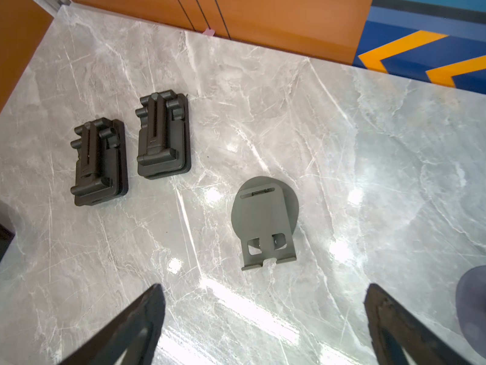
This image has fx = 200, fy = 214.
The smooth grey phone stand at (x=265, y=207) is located 0.145 m from the end effector's fingertips.
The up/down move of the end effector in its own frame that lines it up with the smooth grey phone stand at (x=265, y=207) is 0.047 m down.
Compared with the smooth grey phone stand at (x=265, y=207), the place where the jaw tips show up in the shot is lower.
